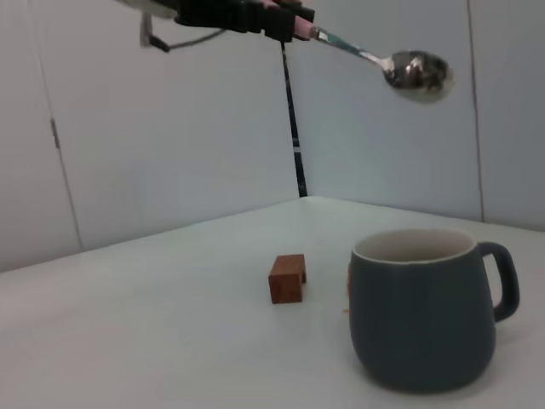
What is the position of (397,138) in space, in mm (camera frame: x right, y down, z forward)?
(179, -100, 776)

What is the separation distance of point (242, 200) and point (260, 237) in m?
0.205

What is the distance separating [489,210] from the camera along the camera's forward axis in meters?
0.670

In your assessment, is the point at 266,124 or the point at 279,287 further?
the point at 266,124

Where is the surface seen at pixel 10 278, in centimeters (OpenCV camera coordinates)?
(-37.2, 10.2, 72.5)

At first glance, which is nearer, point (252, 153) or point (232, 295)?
point (232, 295)

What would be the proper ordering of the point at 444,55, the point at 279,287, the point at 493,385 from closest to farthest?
the point at 493,385 < the point at 279,287 < the point at 444,55

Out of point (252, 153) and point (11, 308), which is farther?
point (252, 153)

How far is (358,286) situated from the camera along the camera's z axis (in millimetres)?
329

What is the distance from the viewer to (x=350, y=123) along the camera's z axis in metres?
0.858

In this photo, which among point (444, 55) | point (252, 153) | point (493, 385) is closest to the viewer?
point (493, 385)

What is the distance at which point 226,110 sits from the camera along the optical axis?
3.008 feet

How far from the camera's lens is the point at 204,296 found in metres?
0.553

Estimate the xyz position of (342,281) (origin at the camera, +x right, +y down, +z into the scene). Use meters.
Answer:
(0.068, 0.080, 0.542)

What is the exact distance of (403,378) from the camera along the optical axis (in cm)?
32.4

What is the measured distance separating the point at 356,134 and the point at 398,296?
1.879 feet

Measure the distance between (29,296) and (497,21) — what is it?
640mm

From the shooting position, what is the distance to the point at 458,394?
32.5cm

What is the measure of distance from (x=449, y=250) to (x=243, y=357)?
0.587 ft

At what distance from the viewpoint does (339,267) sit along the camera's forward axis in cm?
58.5

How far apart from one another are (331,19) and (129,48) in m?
0.325

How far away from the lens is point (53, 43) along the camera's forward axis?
77.5 centimetres

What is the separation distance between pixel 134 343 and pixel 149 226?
0.442 m
